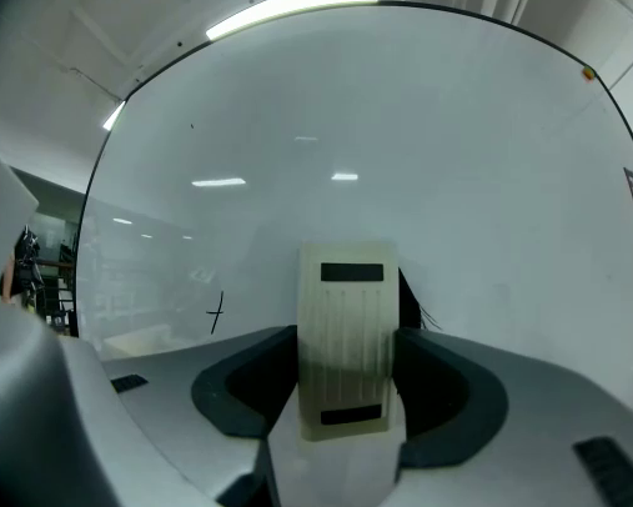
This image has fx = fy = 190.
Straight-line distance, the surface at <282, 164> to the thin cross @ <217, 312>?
5.5 inches.
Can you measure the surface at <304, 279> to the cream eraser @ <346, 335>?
1.5 inches.
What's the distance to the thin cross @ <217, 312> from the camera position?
6.2 inches.
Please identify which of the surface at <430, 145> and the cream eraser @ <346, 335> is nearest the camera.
The cream eraser @ <346, 335>.
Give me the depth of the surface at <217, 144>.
7.0 inches.
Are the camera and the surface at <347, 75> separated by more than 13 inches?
No.
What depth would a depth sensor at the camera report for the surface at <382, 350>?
3.8 inches.
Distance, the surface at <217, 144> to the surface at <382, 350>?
9.4 inches.
